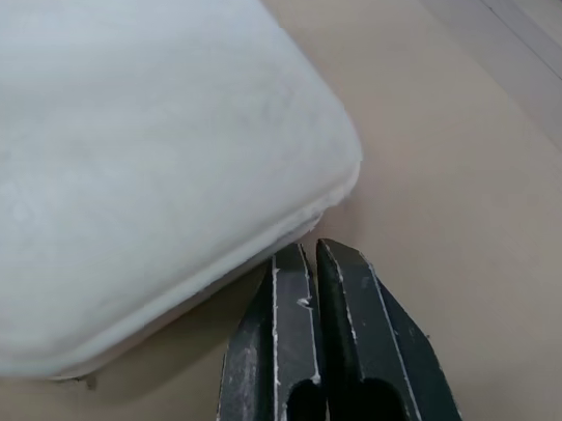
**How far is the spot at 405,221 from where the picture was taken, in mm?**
111 mm

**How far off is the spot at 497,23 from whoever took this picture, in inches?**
7.0 in

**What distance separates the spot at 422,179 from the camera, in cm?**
12.0 cm

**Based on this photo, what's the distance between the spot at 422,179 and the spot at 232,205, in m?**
0.068 m

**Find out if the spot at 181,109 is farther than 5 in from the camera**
no

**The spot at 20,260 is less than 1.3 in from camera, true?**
no

